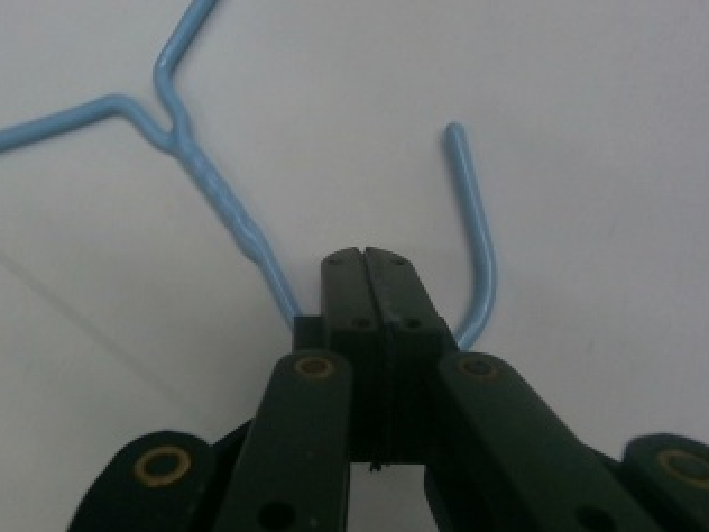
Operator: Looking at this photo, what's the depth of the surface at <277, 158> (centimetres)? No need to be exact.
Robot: 12 centimetres
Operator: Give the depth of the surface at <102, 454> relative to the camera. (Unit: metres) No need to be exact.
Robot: 0.11 metres
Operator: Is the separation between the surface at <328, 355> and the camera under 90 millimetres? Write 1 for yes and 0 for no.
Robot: 1
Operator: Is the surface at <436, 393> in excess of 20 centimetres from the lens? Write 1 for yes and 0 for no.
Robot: 0
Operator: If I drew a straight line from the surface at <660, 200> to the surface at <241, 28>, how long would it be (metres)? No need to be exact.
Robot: 0.11 metres
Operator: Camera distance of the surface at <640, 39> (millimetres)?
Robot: 120 millimetres
